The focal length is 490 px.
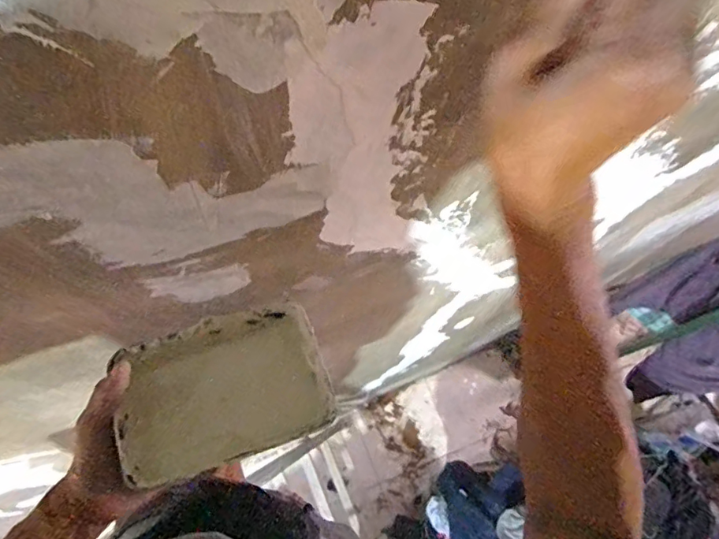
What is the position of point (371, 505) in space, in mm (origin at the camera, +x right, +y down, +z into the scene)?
(59, 1134, 2335)

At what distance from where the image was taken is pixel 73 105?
267 millimetres

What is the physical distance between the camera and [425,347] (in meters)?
1.714

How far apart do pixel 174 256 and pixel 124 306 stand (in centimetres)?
10.4

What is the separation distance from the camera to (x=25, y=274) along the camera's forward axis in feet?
1.277

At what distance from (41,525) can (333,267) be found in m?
0.394

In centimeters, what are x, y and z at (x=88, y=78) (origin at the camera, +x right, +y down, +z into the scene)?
(-14.1, -10.0, 25.5)

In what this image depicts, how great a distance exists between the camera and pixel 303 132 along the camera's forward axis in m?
0.362

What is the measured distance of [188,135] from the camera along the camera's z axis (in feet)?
1.054

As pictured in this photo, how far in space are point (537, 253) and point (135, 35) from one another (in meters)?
0.228

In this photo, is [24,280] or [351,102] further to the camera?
[24,280]

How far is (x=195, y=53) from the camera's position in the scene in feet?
0.869

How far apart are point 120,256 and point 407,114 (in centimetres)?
27.2

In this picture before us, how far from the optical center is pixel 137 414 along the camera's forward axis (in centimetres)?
42.2

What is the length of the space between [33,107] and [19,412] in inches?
23.81

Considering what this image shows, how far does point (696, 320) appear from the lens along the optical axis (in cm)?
161.1

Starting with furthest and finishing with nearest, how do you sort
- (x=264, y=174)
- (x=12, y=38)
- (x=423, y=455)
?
(x=423, y=455), (x=264, y=174), (x=12, y=38)

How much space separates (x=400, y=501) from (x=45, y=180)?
2.376 m

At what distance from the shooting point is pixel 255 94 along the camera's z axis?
1.014 feet

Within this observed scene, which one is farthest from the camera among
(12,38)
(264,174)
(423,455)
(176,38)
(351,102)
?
(423,455)

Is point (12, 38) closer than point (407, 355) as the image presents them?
Yes

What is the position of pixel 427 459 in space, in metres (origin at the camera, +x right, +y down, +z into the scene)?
(0.334, 0.927, 2.375)

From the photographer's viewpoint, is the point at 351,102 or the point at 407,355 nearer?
the point at 351,102
